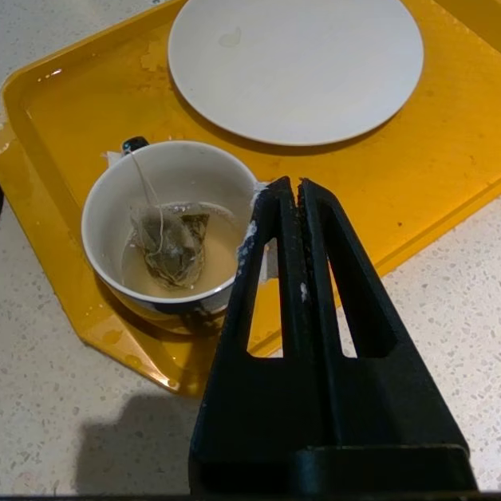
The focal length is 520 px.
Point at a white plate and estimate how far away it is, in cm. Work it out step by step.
Position in the image: (297, 45)
Endpoints: (168, 53), (423, 53)
Size in pixels = 423 - 168 = 255 px
True size ≈ 20.0 cm
Distance = focal length · true size / size in pixels = 520 · 20.0 / 255 = 40.8 cm
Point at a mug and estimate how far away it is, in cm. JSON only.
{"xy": [195, 173], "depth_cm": 28.3}
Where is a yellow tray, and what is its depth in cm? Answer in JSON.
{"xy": [499, 108], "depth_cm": 40.5}
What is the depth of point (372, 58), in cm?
41.2
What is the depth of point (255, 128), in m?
0.377
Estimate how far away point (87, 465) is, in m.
0.284
